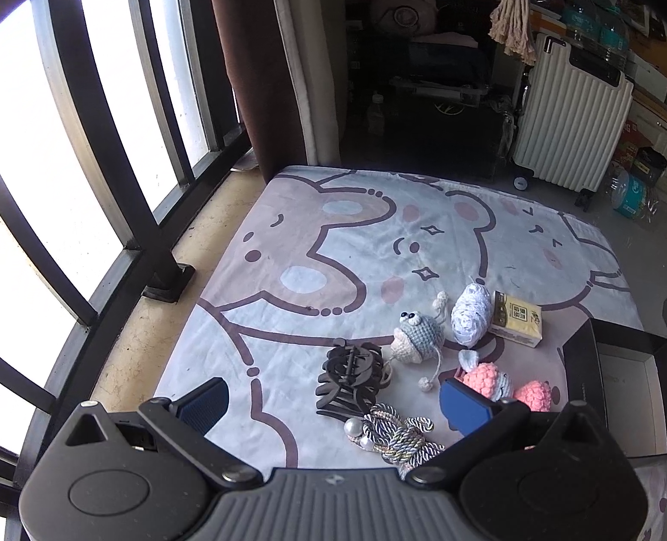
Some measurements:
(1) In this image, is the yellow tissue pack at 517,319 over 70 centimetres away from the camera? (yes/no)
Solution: No.
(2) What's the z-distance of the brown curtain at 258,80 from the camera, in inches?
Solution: Around 17.7 inches.
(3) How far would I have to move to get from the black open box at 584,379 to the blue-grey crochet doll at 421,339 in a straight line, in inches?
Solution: Around 8.4 inches.
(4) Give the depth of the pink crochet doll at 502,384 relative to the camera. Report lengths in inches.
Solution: Around 10.6 inches.
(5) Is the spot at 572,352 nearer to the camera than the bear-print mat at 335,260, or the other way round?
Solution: The spot at 572,352.
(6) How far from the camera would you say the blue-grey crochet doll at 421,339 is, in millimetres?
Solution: Around 313 millimetres.
